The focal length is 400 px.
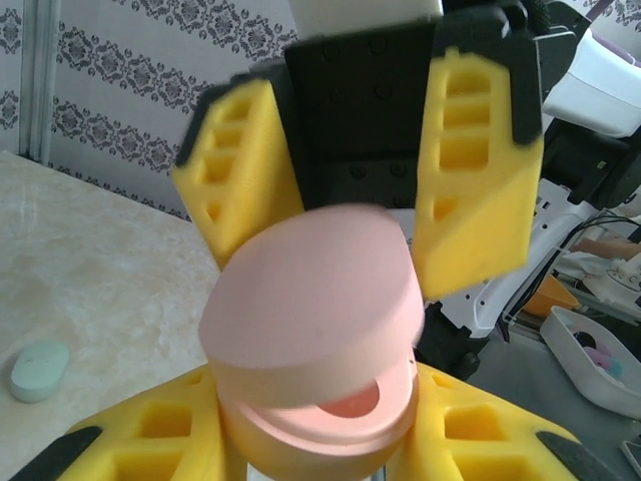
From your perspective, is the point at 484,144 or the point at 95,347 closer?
the point at 484,144

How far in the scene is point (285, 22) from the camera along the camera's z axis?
0.65 meters

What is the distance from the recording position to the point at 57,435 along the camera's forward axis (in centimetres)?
34.9

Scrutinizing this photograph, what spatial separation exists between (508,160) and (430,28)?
6.2 cm

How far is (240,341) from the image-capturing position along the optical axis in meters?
0.07

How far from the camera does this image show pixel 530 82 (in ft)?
0.31

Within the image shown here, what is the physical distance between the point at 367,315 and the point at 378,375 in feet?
0.04

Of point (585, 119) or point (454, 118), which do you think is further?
point (585, 119)

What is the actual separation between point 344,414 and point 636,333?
1.57m

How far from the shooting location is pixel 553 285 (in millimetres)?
1011

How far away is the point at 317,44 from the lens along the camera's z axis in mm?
133

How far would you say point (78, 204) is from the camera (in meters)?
0.66

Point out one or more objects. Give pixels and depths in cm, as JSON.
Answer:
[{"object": "mint green oval case", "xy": [40, 370], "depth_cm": 36.8}, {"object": "pink well", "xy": [353, 404], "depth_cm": 6.9}, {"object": "pale pink oval charging case", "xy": [311, 321], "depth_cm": 7.0}]

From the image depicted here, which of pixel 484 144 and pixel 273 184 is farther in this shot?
pixel 273 184

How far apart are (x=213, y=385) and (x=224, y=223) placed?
39 mm

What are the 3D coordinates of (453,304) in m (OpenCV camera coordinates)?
(0.170, 0.074, 0.479)

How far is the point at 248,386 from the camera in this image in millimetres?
66

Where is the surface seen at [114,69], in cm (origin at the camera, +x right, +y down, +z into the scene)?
(-36.1, -31.5, 70.7)
